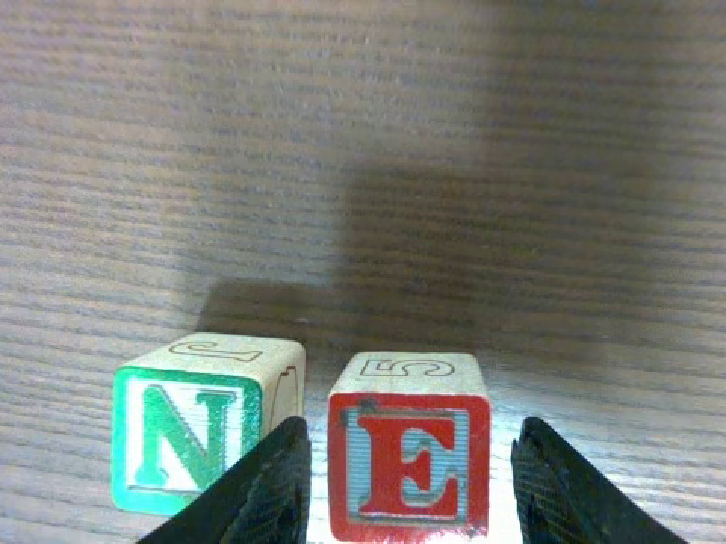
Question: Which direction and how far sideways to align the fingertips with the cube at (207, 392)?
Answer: 37 millimeters left.

